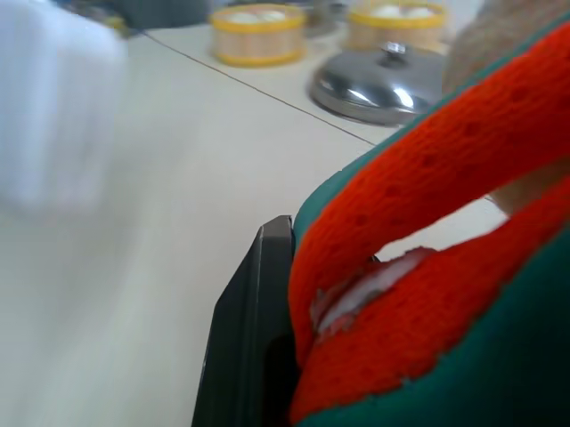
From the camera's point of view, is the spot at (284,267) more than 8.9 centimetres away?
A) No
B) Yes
A) No
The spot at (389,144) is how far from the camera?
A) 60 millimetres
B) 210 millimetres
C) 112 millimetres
A) 60 millimetres
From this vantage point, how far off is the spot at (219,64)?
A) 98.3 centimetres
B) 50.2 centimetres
B) 50.2 centimetres
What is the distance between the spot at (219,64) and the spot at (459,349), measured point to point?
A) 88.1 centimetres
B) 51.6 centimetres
B) 51.6 centimetres
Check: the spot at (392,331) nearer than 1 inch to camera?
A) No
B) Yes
A) No
